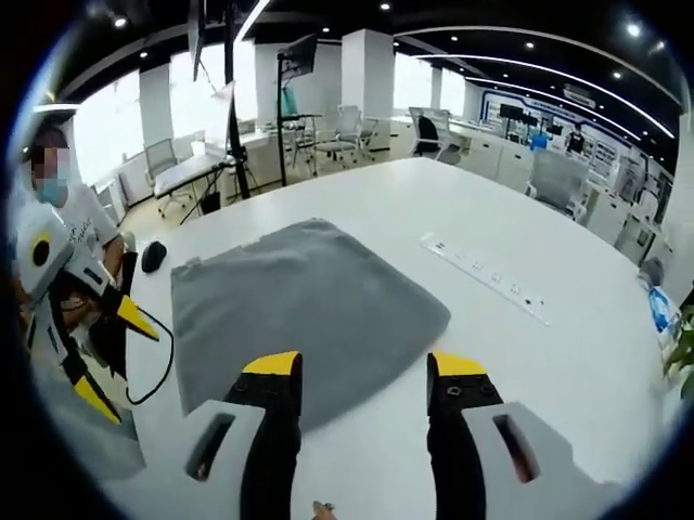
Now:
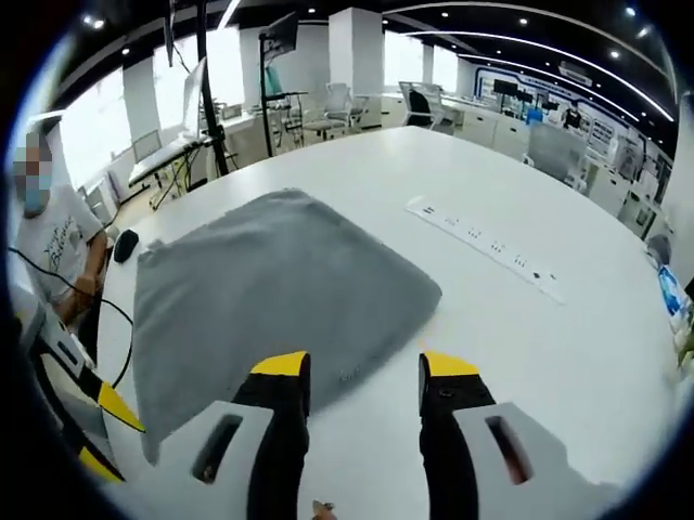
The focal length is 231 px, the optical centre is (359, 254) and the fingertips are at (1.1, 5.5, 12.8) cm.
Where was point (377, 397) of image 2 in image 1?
[386, 409]
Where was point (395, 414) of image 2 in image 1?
[401, 425]
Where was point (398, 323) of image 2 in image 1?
[411, 343]
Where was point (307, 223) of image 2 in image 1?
[338, 254]
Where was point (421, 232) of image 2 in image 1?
[433, 265]
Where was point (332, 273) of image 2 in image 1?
[359, 300]
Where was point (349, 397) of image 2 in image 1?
[359, 409]
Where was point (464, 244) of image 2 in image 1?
[469, 276]
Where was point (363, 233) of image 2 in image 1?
[387, 266]
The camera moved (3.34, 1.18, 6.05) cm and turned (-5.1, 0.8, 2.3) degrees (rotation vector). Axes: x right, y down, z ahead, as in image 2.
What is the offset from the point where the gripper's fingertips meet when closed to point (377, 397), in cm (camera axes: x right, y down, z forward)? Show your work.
In image 1: (386, 409)
Lens distortion: too large to triangulate
Estimated depth ≈ 16.1 cm
Right of the camera ≈ 1.5 cm
Down from the camera ≈ 11.6 cm
Offset = (right, down, depth) - fingertips = (1.5, 11.6, 16.1) - (1.1, 5.5, 12.8) = (0.4, 6.1, 3.3) cm
Between the fingers? no
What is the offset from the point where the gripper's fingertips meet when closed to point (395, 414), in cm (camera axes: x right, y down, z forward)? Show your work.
In image 1: (401, 425)
Lens distortion: too large to triangulate
Estimated depth ≈ 14.9 cm
Right of the camera ≈ 2.8 cm
Down from the camera ≈ 12.7 cm
Offset = (right, down, depth) - fingertips = (2.8, 12.7, 14.9) - (1.1, 5.5, 12.8) = (1.7, 7.2, 2.1) cm
Between the fingers? no
